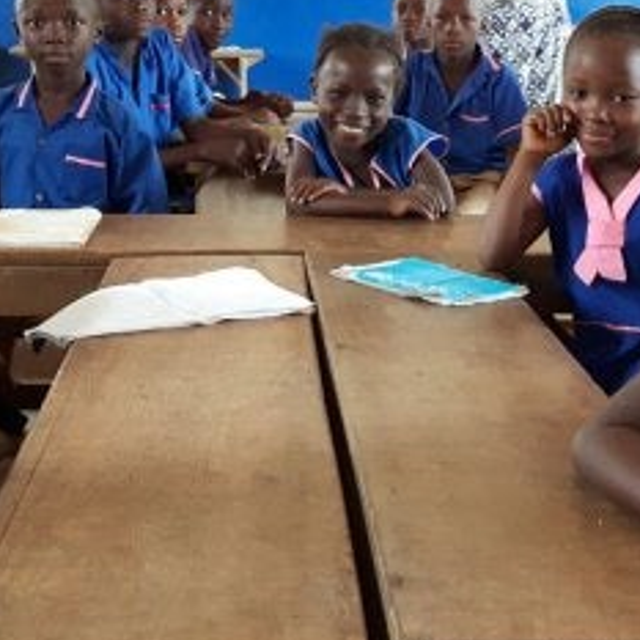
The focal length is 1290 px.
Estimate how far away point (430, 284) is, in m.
1.881
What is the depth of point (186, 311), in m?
1.688
